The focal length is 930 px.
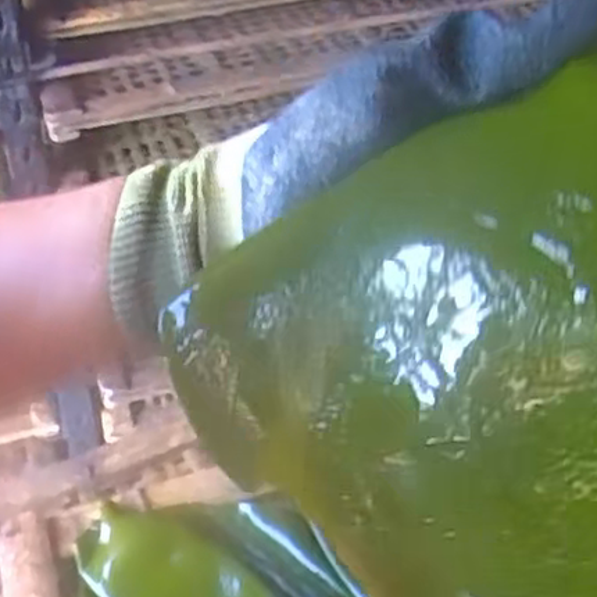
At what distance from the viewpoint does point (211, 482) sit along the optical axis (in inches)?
25.92

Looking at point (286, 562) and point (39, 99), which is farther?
point (39, 99)

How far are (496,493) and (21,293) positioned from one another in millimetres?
161

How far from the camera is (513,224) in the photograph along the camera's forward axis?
245mm

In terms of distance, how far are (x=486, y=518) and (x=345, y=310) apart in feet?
0.229

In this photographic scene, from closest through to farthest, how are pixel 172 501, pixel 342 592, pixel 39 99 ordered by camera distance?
pixel 342 592, pixel 172 501, pixel 39 99

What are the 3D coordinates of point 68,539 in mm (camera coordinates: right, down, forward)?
(-152, 158, 614)

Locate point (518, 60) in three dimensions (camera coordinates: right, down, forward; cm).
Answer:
(5.8, -6.4, 25.5)

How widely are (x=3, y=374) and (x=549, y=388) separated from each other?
0.182 m

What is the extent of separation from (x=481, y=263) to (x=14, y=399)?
0.574 ft

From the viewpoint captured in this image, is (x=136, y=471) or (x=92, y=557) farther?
(x=136, y=471)

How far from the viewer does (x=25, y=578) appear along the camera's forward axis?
58.3 cm

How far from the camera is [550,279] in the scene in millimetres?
244

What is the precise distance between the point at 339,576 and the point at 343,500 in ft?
1.080

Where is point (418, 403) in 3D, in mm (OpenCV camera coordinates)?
(32, 28, 260)

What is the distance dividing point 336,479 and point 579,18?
14.1 cm

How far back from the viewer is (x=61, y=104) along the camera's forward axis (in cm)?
90.2

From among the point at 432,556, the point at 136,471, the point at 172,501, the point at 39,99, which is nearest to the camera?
the point at 432,556

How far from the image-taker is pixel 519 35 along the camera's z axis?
251 millimetres

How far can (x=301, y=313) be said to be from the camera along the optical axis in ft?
0.852

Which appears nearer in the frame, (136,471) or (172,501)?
(172,501)

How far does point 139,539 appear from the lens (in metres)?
0.604

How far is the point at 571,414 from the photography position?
25.1cm
